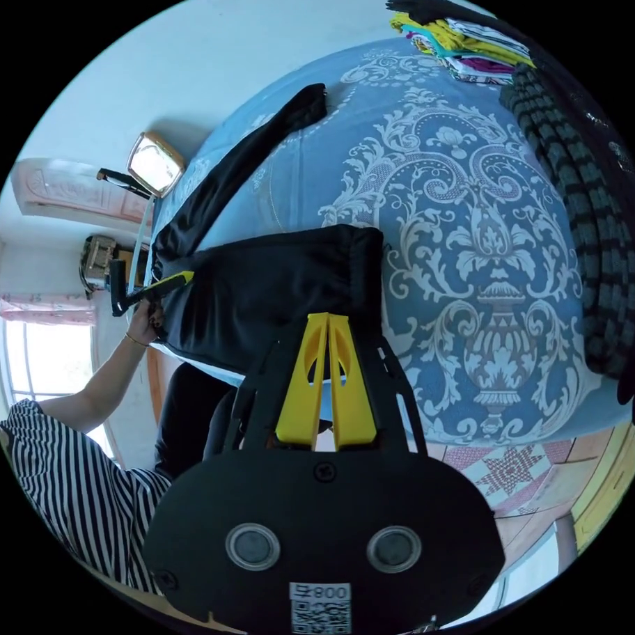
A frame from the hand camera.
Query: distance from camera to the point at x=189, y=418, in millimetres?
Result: 343
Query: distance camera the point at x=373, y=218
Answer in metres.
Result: 0.173
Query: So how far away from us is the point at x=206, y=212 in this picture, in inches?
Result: 14.7
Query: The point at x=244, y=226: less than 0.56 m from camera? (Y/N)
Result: Y
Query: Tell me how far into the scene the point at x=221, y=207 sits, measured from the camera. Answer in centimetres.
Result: 34.6
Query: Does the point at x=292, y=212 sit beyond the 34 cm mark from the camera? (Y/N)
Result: N
